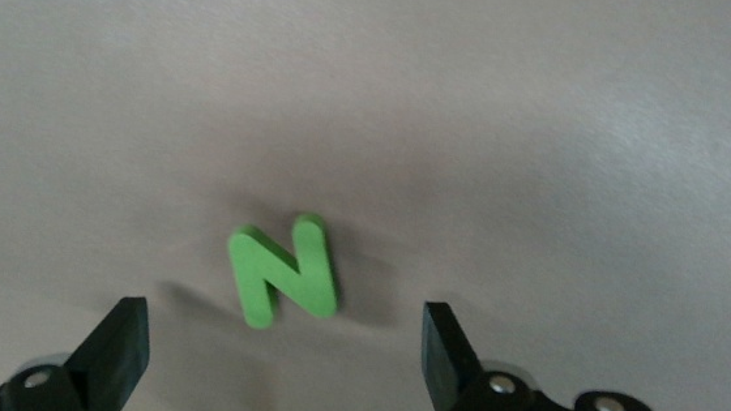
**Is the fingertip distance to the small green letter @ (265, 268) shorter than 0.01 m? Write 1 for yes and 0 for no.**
0

